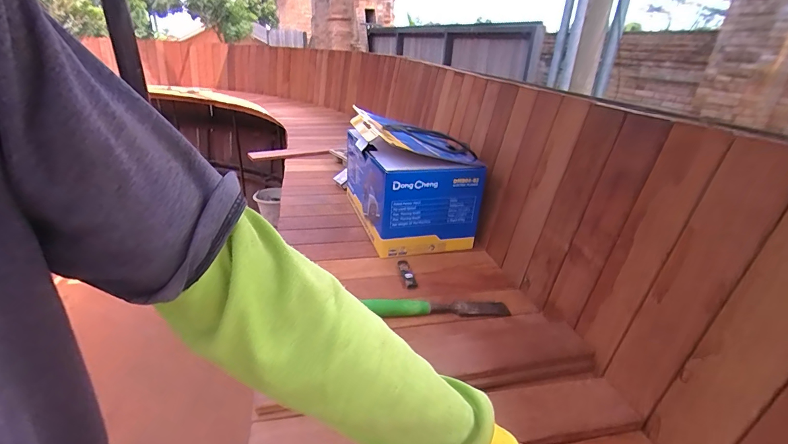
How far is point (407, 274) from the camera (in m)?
0.665
